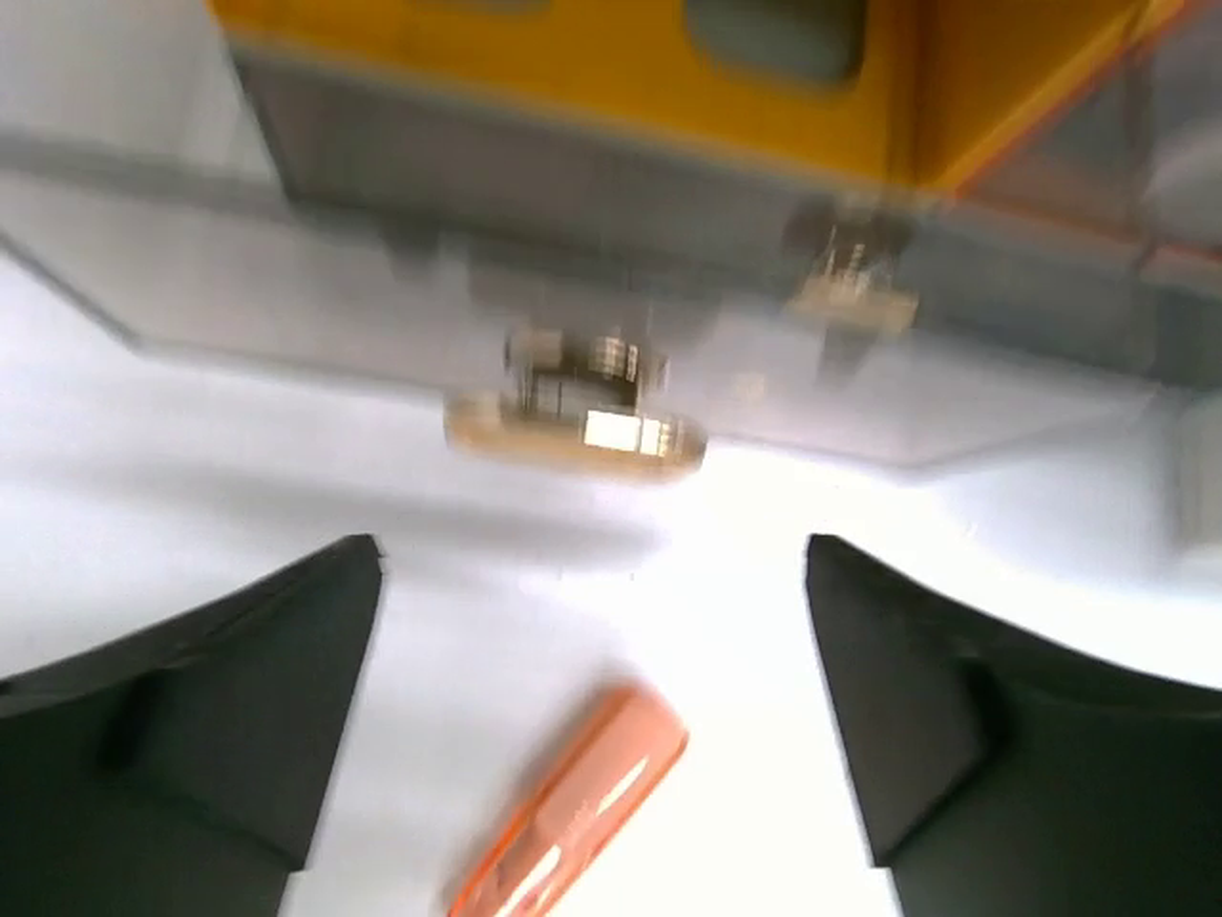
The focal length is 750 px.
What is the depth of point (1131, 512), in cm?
27.4
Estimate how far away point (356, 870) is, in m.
0.203
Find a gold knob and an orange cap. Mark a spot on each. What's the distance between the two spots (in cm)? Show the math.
Gold knob: at (573, 426), depth ≈ 10.6 cm
Orange cap: at (573, 822), depth ≈ 20.6 cm
Difference in the image plane ≈ 10.4 cm
Depth difference = 20.6 − 10.6 = 10.0 cm
Distance = √(difference in the image plane² + depth difference²) = √(10.4² + 10.0²) = 14.4 cm
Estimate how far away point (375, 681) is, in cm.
21.3
